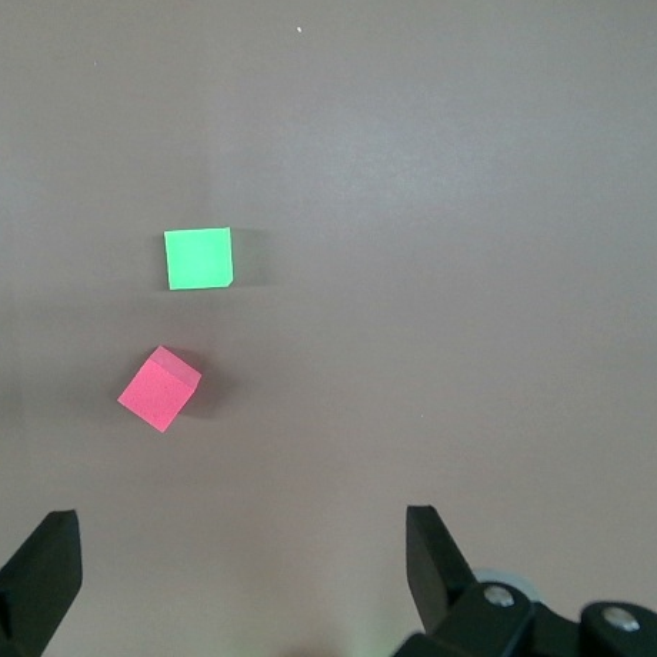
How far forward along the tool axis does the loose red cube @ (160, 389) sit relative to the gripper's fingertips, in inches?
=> Roughly 16.4 in
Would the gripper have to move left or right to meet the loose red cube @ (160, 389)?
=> Left
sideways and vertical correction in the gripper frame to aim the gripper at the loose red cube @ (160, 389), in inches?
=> Left: 4.4 in and down: 2.6 in
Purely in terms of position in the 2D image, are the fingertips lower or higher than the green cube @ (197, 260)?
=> Lower
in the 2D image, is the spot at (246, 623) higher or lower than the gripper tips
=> Lower
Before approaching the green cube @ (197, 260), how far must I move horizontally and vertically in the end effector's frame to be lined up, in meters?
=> Left: 0.070 m and up: 0.070 m
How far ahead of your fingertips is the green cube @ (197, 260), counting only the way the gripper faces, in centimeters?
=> Roughly 41.3 cm
